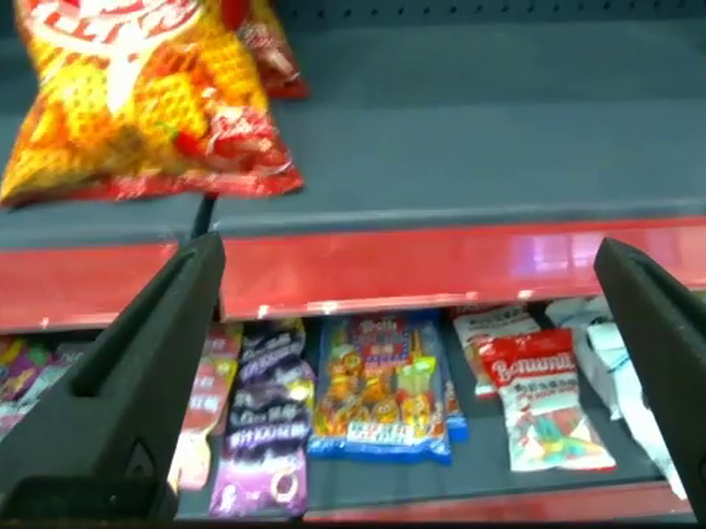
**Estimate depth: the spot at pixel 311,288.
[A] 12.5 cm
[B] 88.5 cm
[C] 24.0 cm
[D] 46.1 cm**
C

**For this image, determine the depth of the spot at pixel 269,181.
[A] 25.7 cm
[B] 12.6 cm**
A

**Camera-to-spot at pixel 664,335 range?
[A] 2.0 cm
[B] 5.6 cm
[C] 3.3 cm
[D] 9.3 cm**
D

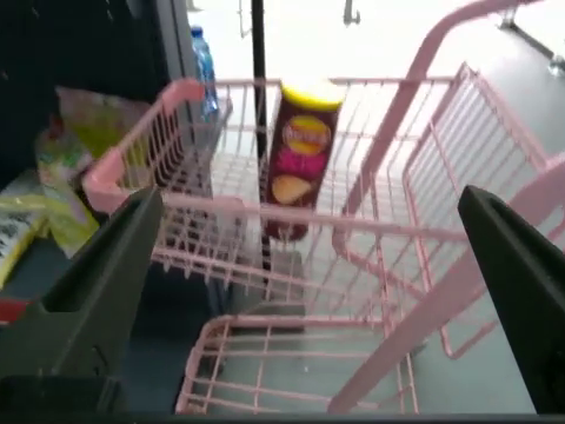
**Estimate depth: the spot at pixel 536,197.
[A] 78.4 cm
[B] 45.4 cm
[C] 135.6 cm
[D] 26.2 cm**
D

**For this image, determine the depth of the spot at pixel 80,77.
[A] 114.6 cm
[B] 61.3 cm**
B

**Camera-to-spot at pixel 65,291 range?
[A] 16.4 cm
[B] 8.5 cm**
B

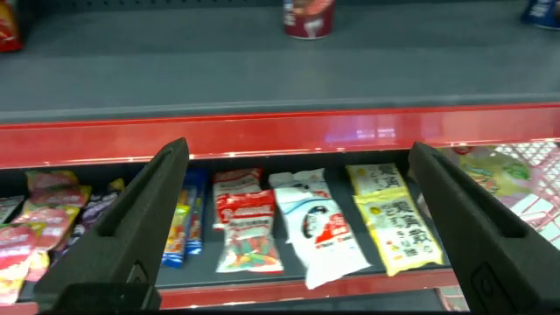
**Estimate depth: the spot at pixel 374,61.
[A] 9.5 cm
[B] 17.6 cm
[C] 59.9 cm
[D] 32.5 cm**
D

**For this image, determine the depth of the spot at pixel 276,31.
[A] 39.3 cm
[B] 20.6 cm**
A

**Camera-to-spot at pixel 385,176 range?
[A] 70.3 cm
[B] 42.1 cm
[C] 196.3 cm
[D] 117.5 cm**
A

